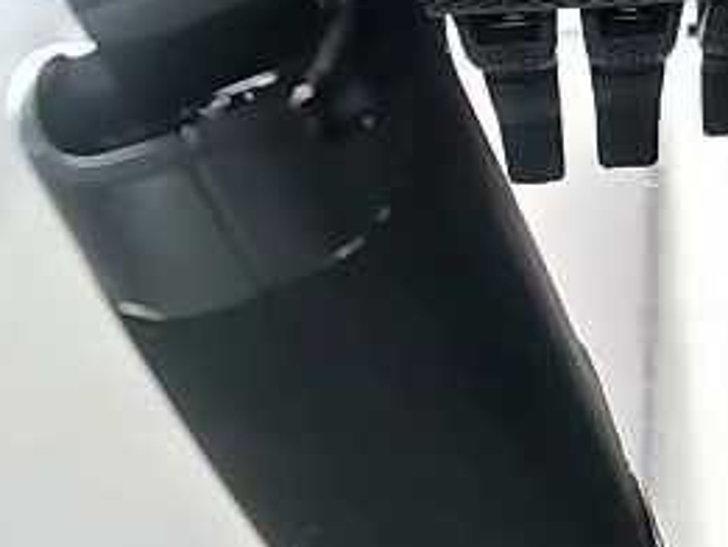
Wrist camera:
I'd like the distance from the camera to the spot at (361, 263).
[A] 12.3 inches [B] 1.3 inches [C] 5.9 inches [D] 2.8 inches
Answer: D
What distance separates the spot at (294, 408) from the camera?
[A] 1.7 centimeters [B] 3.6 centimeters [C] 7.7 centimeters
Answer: C
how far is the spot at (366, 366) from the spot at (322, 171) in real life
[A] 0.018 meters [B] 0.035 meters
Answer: A
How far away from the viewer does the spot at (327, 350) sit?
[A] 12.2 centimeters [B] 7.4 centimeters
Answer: B
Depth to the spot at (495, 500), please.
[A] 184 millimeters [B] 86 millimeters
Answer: B
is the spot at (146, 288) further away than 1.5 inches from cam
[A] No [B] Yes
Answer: B
